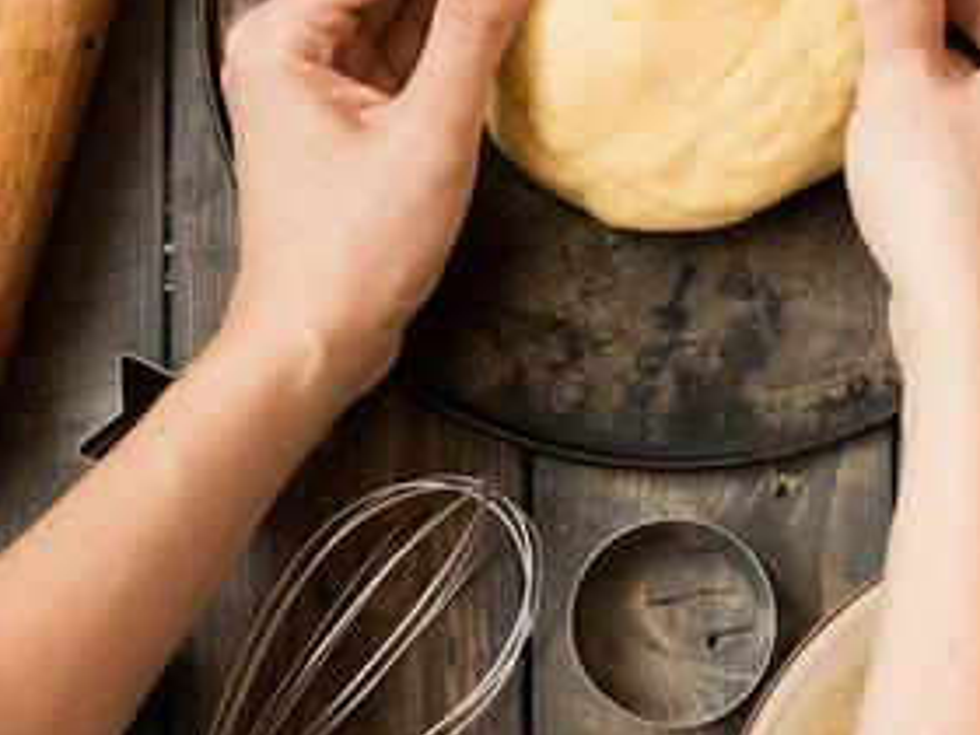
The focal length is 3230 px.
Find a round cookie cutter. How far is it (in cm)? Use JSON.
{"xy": [673, 621], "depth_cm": 102.2}
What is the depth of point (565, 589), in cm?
102.8
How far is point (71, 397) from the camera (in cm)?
104.6
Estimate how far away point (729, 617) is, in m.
1.022
